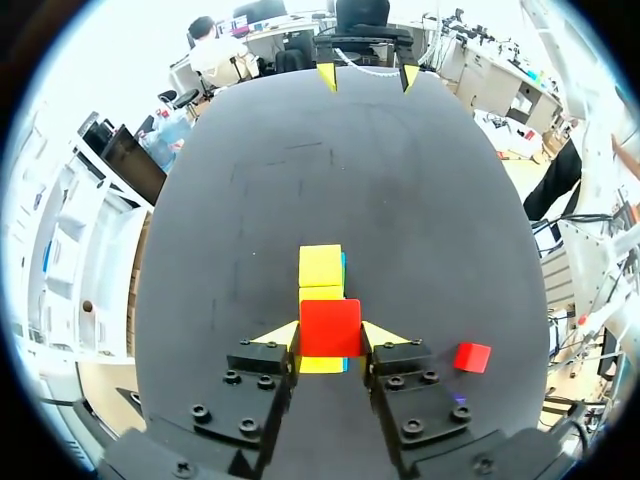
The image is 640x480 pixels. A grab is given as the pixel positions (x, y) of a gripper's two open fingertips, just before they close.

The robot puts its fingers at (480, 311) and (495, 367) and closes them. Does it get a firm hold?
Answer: No

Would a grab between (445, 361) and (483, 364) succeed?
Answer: Yes

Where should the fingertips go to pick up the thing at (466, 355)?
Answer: [[445, 351], [487, 362]]

